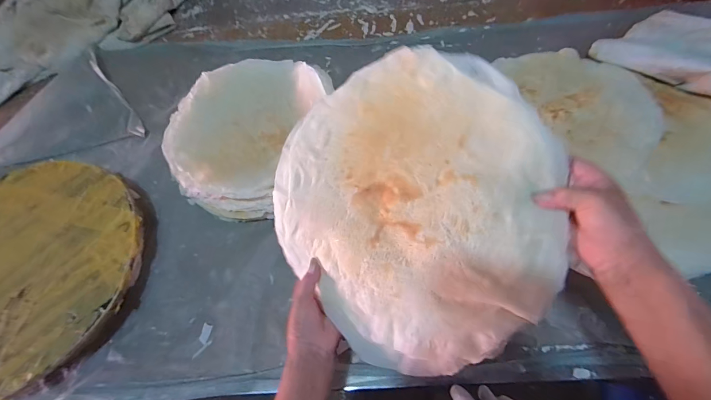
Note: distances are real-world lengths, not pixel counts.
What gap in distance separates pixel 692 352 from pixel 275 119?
2.303 ft

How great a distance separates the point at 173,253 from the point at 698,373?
72.7cm

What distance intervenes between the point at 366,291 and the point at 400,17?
78.1 cm

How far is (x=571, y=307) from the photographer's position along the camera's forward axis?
1.706 feet

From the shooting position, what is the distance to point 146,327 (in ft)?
1.850

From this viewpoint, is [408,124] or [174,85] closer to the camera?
[408,124]

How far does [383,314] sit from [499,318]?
129mm

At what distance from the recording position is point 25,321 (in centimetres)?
52.5

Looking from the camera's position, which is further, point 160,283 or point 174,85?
point 174,85

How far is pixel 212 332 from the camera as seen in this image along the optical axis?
1.817 feet

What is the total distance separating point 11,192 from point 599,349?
3.550 ft

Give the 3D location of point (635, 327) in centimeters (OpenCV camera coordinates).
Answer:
(26.6, 12.1, 30.7)

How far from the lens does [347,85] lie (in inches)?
16.60

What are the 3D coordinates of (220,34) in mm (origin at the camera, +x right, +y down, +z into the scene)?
(-383, -471, 926)

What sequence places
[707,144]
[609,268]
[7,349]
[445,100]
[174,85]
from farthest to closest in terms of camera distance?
[174,85] > [707,144] > [7,349] > [445,100] > [609,268]

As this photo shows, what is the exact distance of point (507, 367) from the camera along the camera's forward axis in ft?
1.583

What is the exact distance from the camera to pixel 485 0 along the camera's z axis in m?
0.898

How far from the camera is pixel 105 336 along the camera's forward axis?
0.579 m

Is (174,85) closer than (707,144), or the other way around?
(707,144)

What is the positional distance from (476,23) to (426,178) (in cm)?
69.1

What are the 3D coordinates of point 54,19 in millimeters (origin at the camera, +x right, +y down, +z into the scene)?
(-834, -501, 907)

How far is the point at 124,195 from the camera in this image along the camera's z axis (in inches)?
24.29

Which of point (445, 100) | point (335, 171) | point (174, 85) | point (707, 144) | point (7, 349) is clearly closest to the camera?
point (445, 100)
